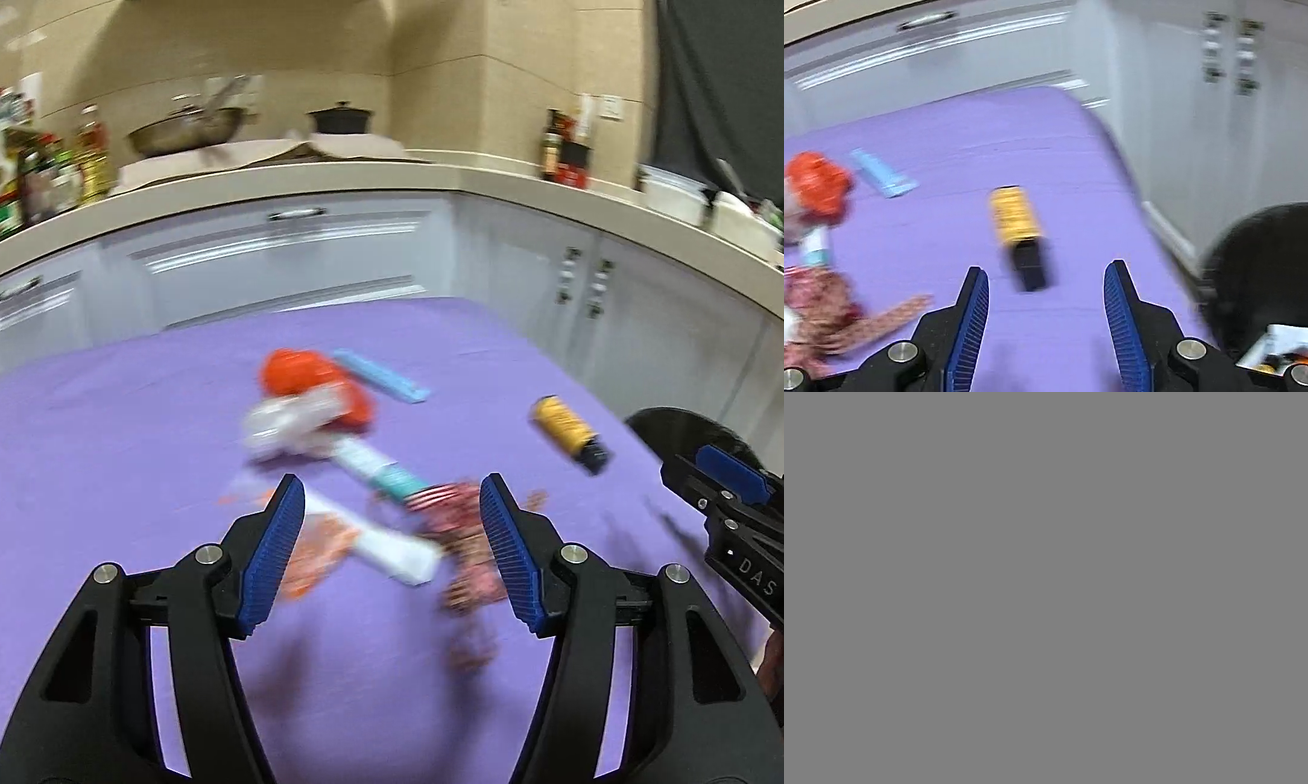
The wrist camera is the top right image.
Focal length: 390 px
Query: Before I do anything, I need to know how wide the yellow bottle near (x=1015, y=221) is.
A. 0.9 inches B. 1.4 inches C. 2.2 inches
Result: A.
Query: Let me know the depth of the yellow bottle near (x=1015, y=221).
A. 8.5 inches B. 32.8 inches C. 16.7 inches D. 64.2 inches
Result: A.
